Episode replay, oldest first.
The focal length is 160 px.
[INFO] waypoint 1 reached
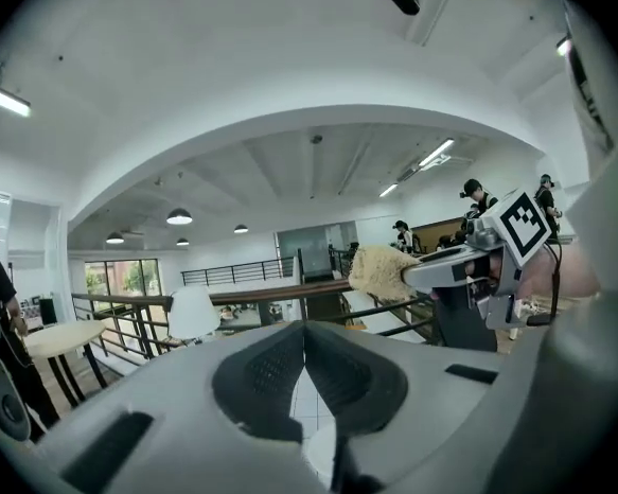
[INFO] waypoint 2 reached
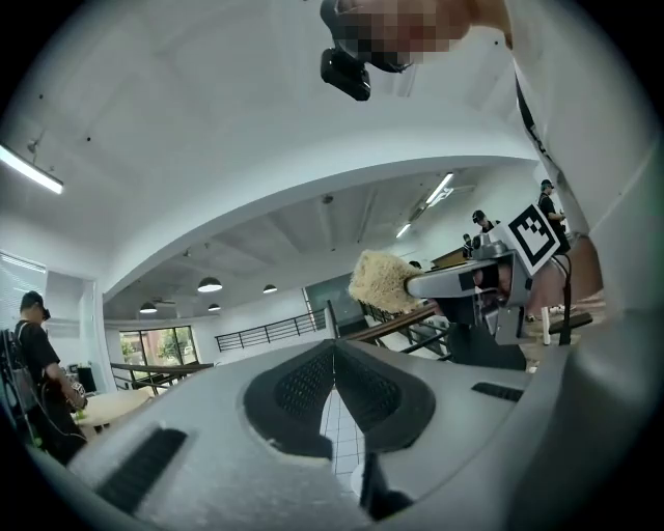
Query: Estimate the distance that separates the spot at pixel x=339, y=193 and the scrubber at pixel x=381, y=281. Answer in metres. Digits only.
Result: 3.73
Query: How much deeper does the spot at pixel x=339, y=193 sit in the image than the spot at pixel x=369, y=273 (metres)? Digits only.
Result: 3.32
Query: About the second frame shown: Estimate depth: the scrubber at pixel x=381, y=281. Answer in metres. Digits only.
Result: 0.19
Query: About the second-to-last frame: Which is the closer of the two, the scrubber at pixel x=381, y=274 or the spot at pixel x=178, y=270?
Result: scrubber at pixel x=381, y=274
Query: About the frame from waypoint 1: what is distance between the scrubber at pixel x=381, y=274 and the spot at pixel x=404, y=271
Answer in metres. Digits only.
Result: 0.03
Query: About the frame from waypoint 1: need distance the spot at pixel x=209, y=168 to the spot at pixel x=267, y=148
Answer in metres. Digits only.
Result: 1.54
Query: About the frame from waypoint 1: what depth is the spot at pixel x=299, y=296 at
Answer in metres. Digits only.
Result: 0.92
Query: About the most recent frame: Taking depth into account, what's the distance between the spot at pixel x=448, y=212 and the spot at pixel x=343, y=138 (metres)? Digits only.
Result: 6.10
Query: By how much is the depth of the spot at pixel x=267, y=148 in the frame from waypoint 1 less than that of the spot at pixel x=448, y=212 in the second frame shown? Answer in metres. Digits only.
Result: 2.04
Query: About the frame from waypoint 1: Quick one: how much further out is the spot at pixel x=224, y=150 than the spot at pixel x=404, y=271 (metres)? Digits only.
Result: 2.65
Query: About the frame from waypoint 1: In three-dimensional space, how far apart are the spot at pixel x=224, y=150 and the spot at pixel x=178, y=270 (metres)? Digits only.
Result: 5.76
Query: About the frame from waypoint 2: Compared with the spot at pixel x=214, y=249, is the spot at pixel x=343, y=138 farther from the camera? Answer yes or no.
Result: no
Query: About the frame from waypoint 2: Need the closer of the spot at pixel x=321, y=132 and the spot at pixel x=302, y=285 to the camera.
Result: spot at pixel x=321, y=132
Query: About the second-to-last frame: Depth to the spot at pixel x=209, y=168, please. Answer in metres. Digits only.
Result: 3.25
